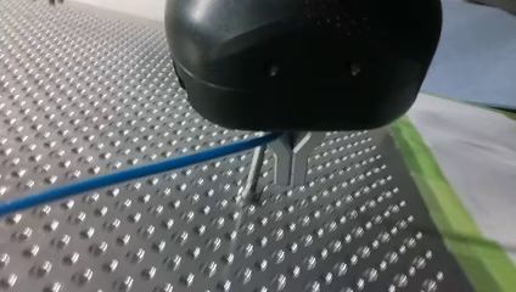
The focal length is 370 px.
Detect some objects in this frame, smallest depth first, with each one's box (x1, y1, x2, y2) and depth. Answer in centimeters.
1. green tape: [391, 118, 516, 292], 27.0 cm
2. thin metal rod: [242, 146, 267, 201], 27.1 cm

